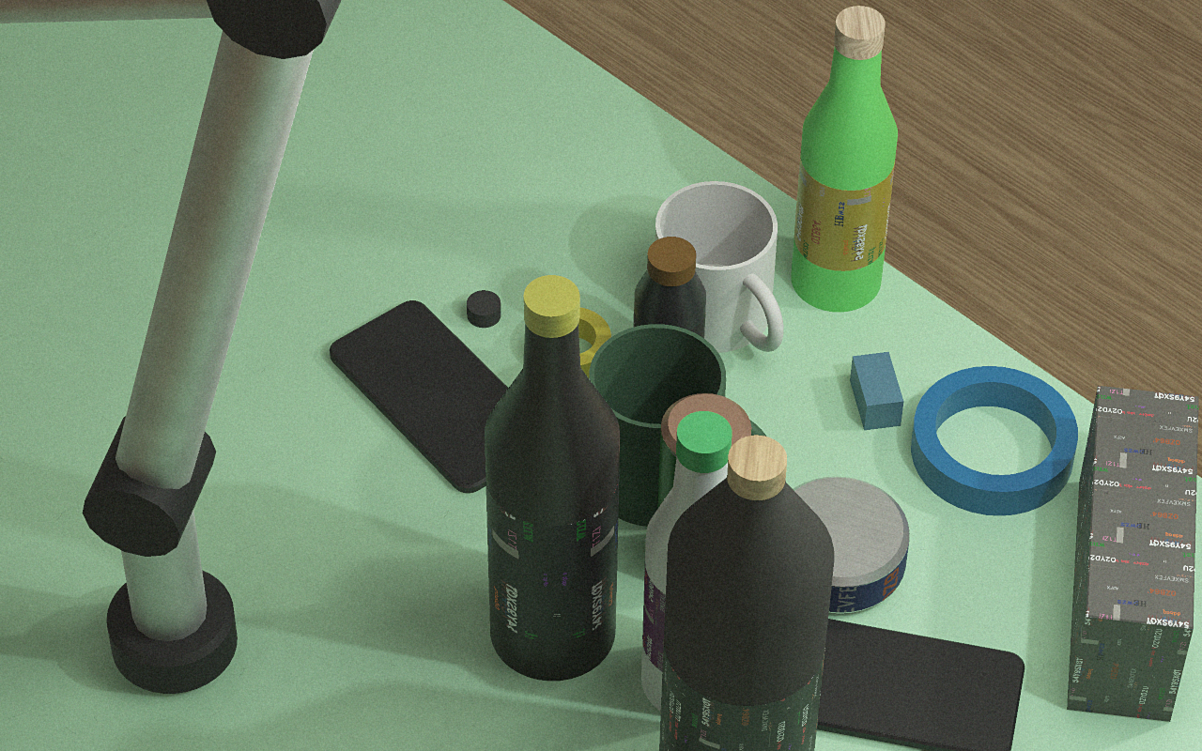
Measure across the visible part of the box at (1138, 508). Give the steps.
Real size ~ 19.8 cm
Edge pixels: (1127, 716), (1145, 391)
Size in pixels = sqrt((1145 - 1127)**2 + (716 - 391)**2) = 325 px
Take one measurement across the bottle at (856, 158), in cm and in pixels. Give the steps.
Real size ~ 6.0 cm
Edge pixels: (800, 153), (894, 163)
Size in pixels = sqrt((894 - 800)**2 + (163 - 153)**2) = 95 px
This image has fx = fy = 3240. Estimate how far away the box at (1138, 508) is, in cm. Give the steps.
Depth = focal length * real size / size in pixels = 3240 * 19.8 / 325 = 197.4 cm
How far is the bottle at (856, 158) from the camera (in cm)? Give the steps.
Depth = focal length * real size / size in pixels = 3240 * 6.0 / 95 = 204.6 cm
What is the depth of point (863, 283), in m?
2.11
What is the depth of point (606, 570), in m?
1.88
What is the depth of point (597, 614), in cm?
190.2
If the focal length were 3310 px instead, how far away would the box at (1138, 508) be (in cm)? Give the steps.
Depth = focal length * real size / size in pixels = 3310 * 19.8 / 325 = 201.7 cm
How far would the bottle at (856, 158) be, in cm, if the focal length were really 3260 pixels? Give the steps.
Depth = focal length * real size / size in pixels = 3260 * 6.0 / 95 = 205.9 cm
